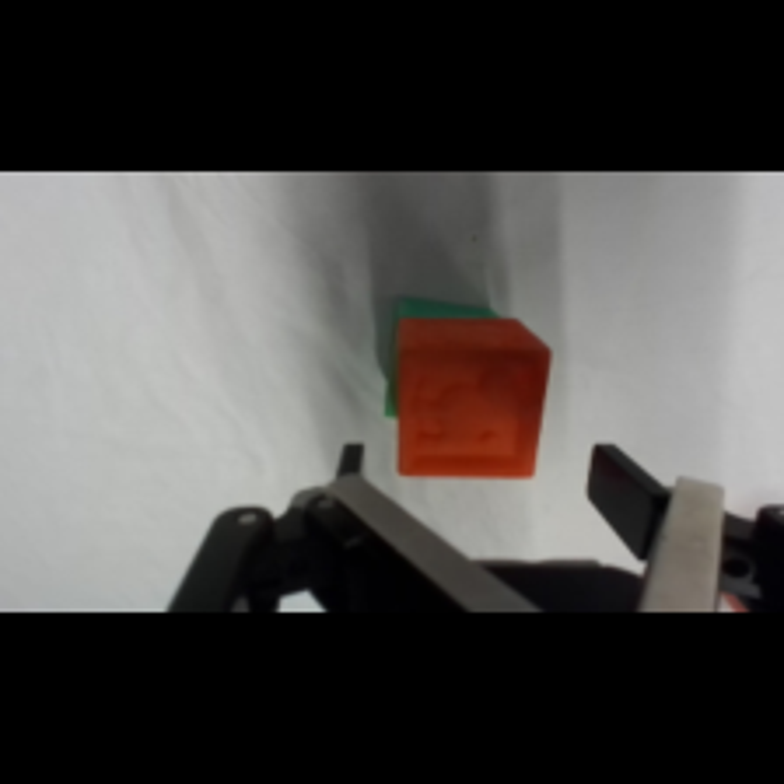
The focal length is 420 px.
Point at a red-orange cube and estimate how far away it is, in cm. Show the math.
Position in the image: (470, 393)
Endpoints: (400, 397), (544, 397)
Span in pixels = 544 − 400 = 144 px
Physical span ≈ 5.6 cm
Distance from the camera = focal length × physical span ÷ span in pixels = 420 × 5.6 ÷ 144 = 16.3 cm
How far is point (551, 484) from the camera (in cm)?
29.8
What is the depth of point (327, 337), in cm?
26.0
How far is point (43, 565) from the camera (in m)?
0.324
